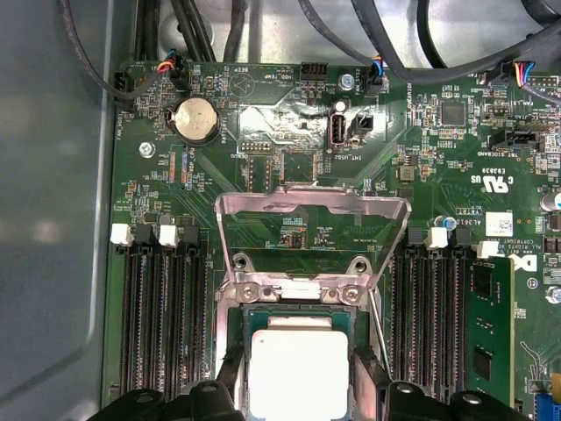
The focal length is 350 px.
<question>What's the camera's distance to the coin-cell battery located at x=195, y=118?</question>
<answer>Roughly 16 cm</answer>
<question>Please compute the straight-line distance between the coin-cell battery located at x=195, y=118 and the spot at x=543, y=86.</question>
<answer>Roughly 17 cm</answer>
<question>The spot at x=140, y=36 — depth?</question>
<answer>Roughly 18 cm</answer>
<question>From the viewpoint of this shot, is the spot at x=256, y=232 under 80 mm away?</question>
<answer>No</answer>
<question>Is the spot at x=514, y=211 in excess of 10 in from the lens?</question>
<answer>No</answer>
